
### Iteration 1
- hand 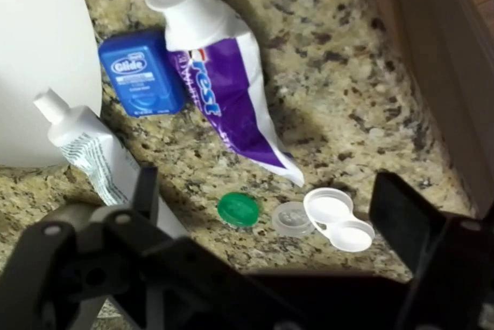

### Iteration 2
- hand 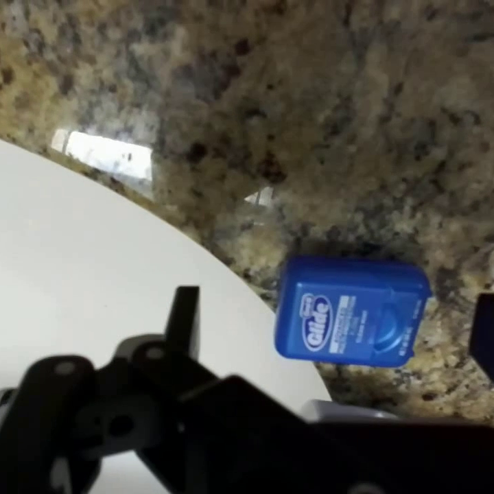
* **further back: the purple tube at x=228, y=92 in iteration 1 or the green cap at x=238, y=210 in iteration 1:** The green cap
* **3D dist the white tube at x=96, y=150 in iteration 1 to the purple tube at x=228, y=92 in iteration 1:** 11 cm
